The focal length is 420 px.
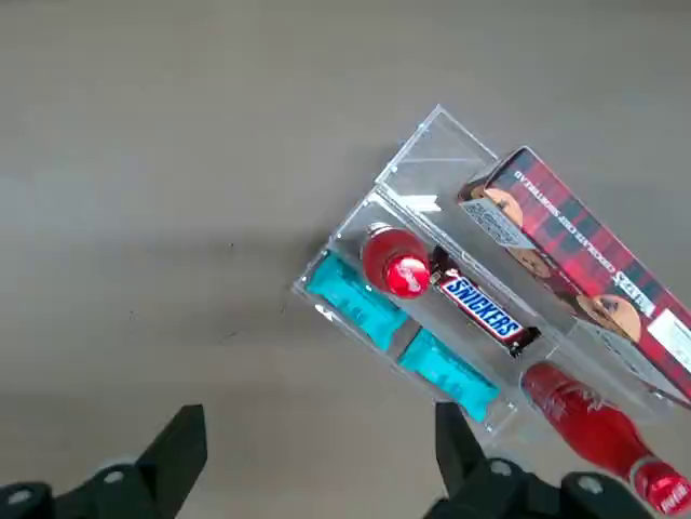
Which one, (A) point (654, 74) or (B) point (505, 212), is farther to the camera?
(A) point (654, 74)

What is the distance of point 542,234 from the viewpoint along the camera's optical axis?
0.28 meters

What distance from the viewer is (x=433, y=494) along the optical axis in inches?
21.49

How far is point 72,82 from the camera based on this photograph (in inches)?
19.39

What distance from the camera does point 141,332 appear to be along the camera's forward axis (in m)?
0.52

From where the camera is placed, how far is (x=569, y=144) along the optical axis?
19.61 inches

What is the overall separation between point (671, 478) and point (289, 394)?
386 millimetres

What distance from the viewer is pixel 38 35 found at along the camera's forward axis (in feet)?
1.60

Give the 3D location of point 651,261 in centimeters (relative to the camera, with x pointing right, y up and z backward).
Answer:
(37.6, 0.0, -51.1)

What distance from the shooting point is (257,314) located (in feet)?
1.71

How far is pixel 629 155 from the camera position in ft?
1.64

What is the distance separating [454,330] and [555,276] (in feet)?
0.75

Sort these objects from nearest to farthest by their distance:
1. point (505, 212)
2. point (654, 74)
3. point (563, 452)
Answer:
point (505, 212)
point (654, 74)
point (563, 452)

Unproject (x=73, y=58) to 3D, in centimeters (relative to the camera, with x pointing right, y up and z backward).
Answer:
(-32.2, 23.9, -49.0)

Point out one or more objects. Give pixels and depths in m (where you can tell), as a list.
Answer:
- dark candy bar [482, 314]: 0.421 m
- Coca-Cola bottle [393, 258]: 0.256 m
- red plaid box [572, 258]: 0.276 m
- clear acrylic rack [431, 151]

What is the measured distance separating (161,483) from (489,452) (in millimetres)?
527

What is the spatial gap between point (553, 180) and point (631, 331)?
0.378 ft

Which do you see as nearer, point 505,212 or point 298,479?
point 505,212
